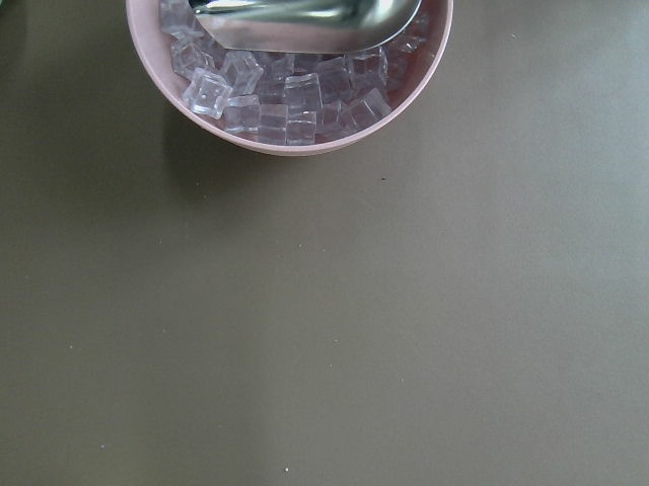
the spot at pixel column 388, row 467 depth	0.352 m
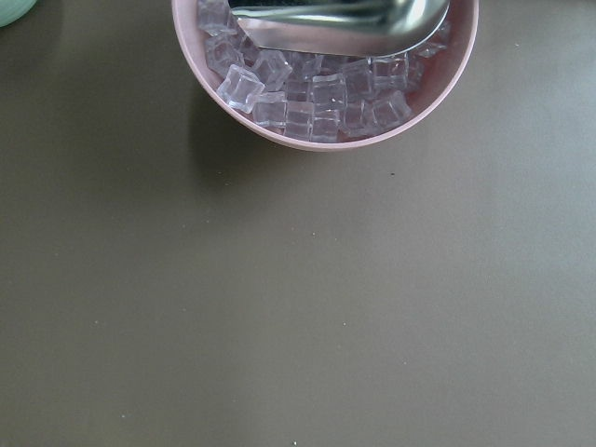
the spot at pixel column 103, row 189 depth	0.353 m
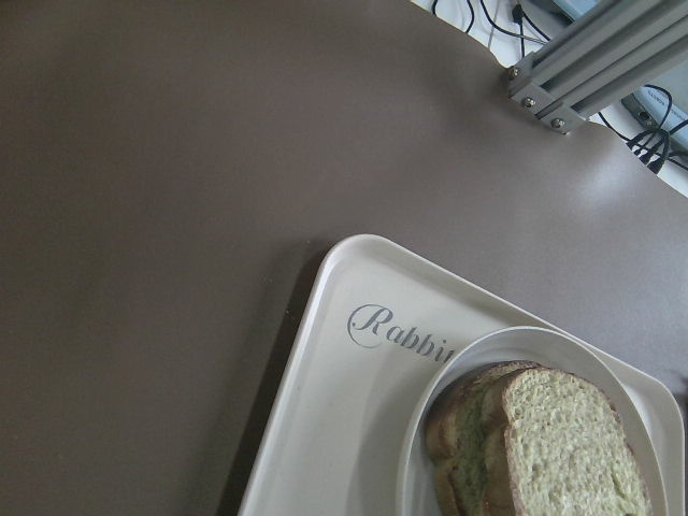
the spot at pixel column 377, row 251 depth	0.295 m
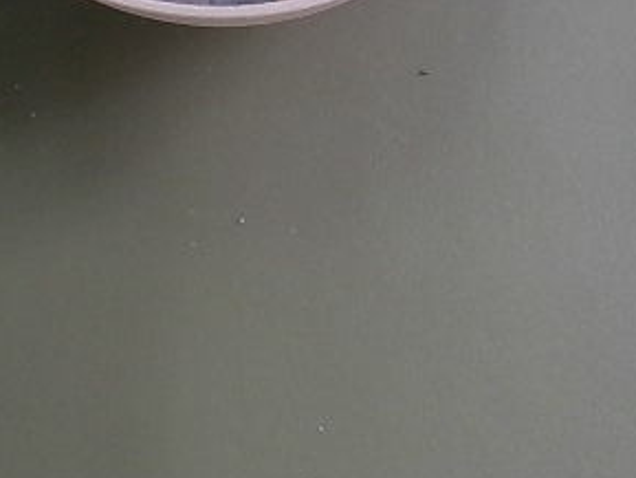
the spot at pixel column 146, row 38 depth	0.364 m
